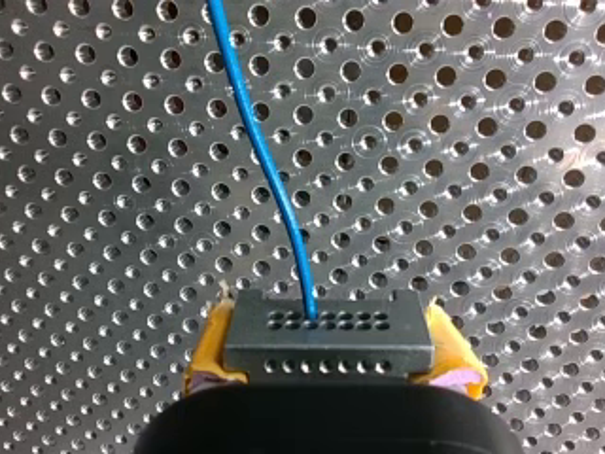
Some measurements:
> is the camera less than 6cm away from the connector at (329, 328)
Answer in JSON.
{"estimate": false}
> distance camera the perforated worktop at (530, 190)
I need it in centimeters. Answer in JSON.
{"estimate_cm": 25.3}
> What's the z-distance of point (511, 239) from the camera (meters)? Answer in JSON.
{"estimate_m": 0.264}
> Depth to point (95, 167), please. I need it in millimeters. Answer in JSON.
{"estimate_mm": 286}
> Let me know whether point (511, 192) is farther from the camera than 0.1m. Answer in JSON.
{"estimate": true}
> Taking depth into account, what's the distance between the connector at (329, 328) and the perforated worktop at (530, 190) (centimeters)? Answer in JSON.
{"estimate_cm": 17.2}
